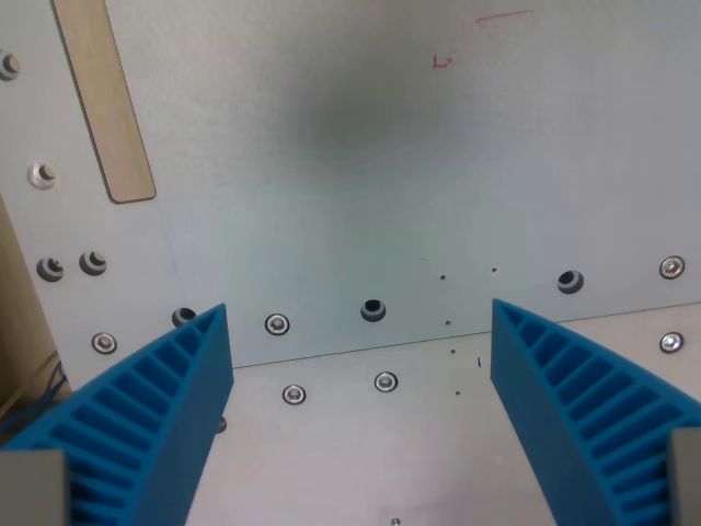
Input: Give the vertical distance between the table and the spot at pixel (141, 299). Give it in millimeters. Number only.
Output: 0
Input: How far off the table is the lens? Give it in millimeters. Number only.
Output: 430
